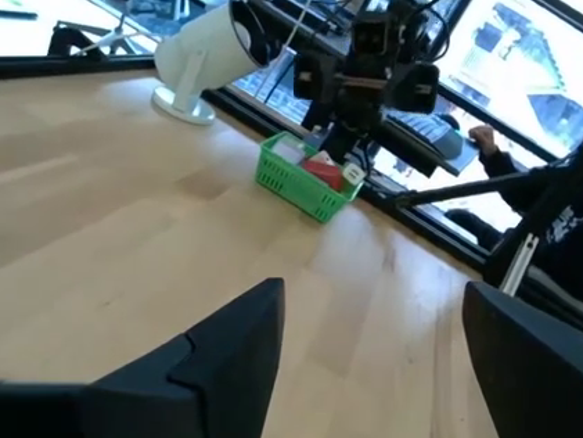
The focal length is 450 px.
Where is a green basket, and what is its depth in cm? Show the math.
Location: (281, 176)
Endpoints: (260, 147), (341, 207)
Span in pixels = √((341 - 260)² + (207 - 147)²) = 101 px
Real span ≈ 14.5 cm
Distance from the camera = focal length · real span / span in pixels = 450 · 14.5 / 101 = 64.6 cm
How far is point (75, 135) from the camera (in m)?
0.526
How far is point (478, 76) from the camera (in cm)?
332.3
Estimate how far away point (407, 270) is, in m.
0.682
